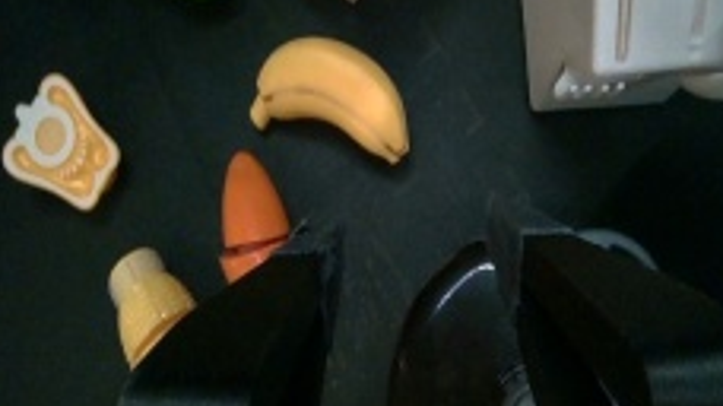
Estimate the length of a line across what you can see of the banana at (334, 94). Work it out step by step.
True size ~ 7.9 cm
Opposite edges: (262, 75), (403, 112)
Size in the image = sqrt((403 - 262)**2 + (112 - 75)**2) = 146 px
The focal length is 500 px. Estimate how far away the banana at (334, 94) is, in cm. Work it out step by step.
Distance from the camera = focal length * true size / size in the image = 500 * 7.9 / 146 = 27.1 cm
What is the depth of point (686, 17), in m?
0.170
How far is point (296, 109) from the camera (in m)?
0.267
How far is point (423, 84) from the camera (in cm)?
28.1
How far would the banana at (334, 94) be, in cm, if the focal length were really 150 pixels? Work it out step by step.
Distance from the camera = focal length * true size / size in the image = 150 * 7.9 / 146 = 8.1 cm
